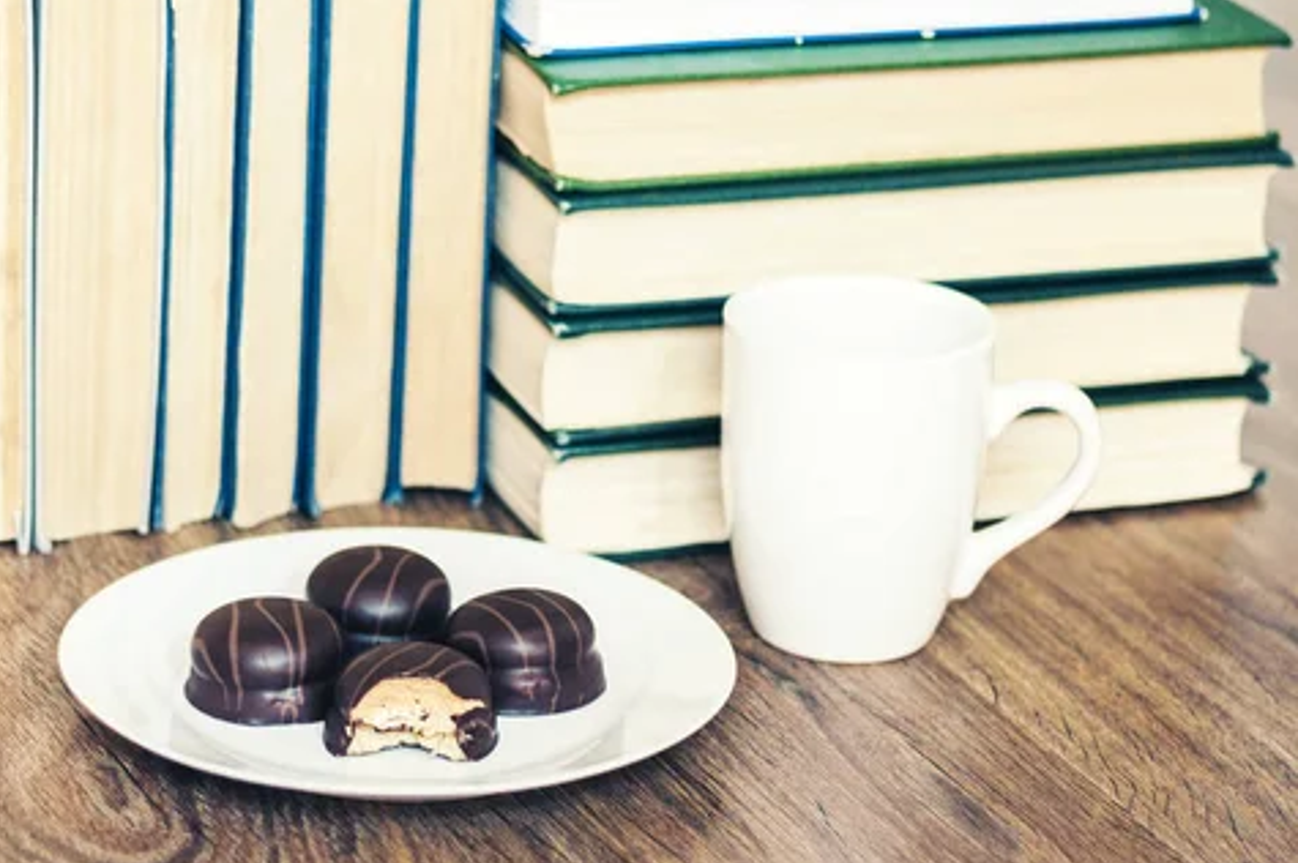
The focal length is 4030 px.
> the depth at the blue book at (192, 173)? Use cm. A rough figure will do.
111 cm
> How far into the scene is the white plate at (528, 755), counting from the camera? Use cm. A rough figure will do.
100 cm
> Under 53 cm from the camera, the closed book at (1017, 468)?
Nope
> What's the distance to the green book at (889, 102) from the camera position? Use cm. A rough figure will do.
112 cm
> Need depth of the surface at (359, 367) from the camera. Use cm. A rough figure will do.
115 cm
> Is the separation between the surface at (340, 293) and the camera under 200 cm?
Yep
